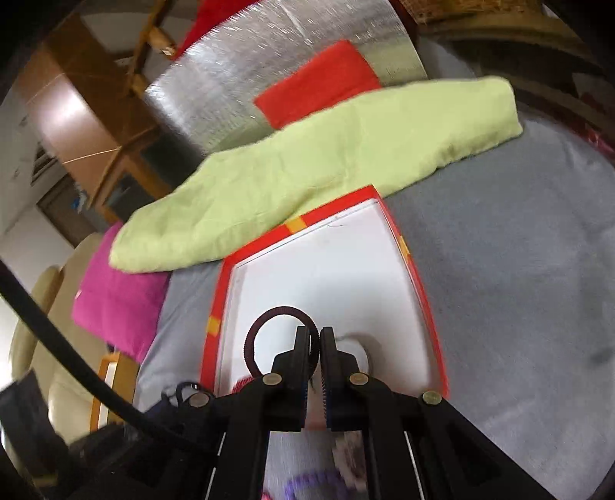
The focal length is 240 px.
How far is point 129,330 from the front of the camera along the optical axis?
418mm

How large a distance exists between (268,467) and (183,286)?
416 mm

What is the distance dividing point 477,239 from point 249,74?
881mm

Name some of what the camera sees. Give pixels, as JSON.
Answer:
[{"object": "box", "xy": [423, 304]}, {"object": "dark red hair tie", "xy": [256, 339]}, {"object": "purple bead bracelet", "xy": [307, 483]}]

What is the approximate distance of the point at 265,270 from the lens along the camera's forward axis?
0.347 metres

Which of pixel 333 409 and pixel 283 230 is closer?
pixel 333 409

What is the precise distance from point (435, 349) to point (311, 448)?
13.6 centimetres

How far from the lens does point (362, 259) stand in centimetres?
26.2

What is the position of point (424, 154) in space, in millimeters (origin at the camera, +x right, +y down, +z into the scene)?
(157, -163, 274)

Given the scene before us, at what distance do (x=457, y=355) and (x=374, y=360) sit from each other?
0.238 feet

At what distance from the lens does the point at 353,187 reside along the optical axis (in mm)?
330

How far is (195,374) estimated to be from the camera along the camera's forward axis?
0.299m

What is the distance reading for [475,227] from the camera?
0.211 m

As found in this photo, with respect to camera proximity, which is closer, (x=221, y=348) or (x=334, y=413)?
(x=334, y=413)

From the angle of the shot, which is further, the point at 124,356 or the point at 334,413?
the point at 124,356

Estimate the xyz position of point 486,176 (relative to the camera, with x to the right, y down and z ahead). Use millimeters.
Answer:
(238, -129, 237)

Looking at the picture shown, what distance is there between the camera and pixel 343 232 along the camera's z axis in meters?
0.306

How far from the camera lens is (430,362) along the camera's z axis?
16.2 centimetres
